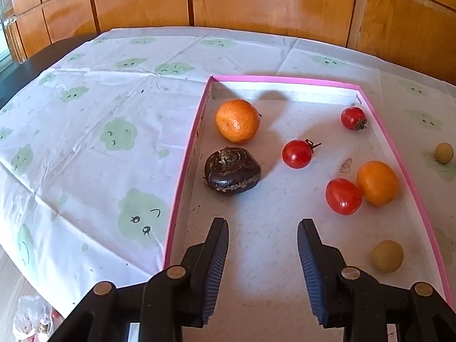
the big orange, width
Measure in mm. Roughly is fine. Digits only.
42
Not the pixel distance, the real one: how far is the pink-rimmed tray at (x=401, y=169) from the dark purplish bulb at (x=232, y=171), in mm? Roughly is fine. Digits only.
149
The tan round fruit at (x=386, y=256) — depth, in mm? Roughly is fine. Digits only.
151
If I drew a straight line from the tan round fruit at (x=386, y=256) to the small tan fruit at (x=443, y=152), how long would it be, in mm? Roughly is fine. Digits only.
180
